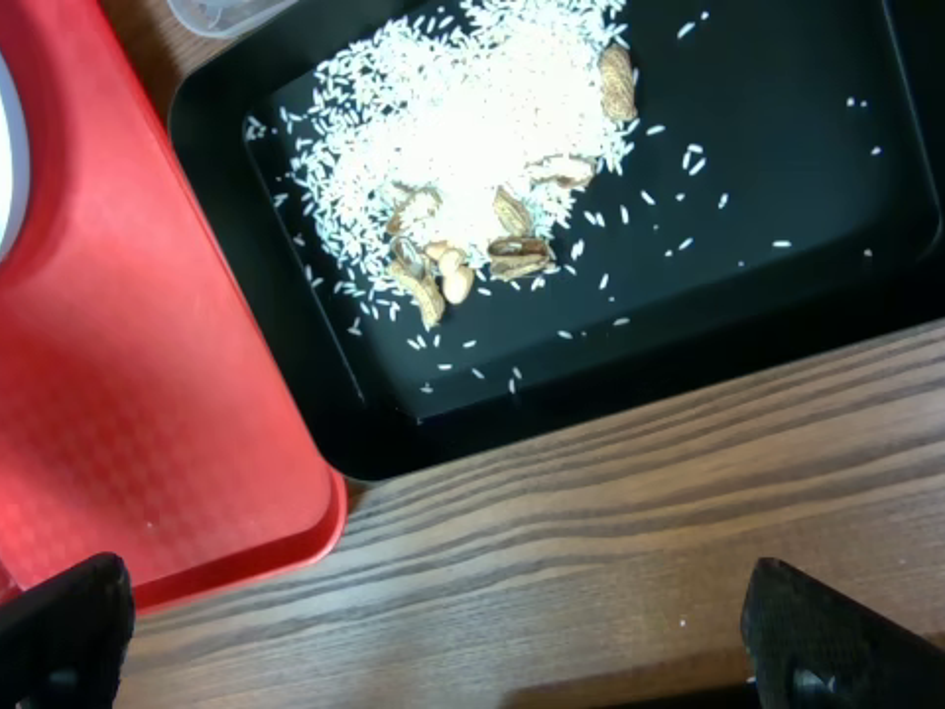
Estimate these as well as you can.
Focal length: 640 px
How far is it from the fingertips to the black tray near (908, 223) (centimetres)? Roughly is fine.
The gap is 24 centimetres.

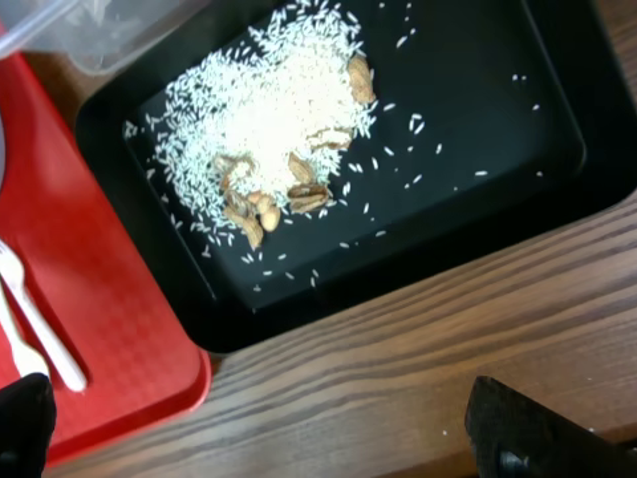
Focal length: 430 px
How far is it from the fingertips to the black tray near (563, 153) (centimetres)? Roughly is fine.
The gap is 23 centimetres.

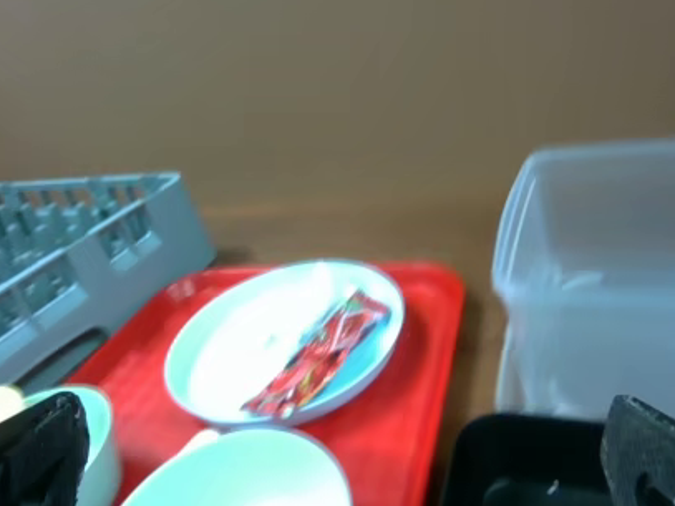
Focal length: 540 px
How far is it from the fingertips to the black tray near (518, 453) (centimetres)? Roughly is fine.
The gap is 21 centimetres.

